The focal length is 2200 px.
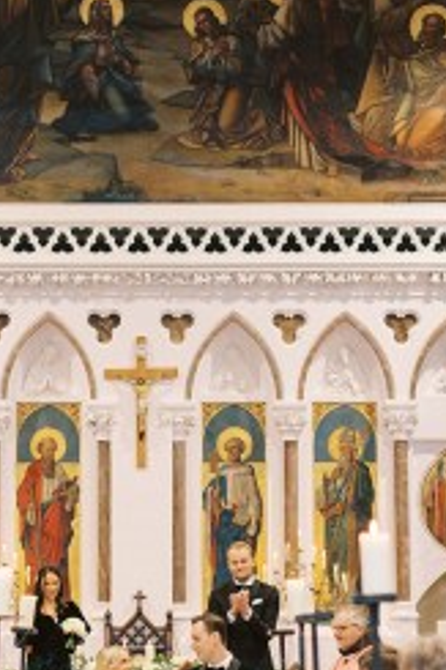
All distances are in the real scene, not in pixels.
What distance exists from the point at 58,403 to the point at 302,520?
244cm

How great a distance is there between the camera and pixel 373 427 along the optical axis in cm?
1988

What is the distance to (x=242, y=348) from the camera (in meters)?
20.1

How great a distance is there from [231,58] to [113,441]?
3693 mm

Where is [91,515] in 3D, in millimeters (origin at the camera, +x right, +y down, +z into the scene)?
(-1180, 1622, 19743)

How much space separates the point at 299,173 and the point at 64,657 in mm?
5512

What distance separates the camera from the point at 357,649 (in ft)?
33.2

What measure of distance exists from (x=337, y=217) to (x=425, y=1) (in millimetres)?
2210

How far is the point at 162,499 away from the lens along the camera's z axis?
1977cm

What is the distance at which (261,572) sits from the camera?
63.9 ft

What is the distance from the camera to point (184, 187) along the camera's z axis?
20.1 meters

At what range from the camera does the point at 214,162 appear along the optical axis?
20.1m

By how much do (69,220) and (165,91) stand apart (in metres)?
1.52

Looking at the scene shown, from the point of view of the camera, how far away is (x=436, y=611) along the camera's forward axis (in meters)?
19.7

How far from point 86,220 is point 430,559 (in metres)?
4.34

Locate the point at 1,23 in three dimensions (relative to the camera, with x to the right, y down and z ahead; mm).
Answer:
(-2038, -2868, 20248)

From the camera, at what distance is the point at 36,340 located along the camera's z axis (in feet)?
65.7

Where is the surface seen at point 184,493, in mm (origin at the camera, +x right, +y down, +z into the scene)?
(-345, 1428, 19794)
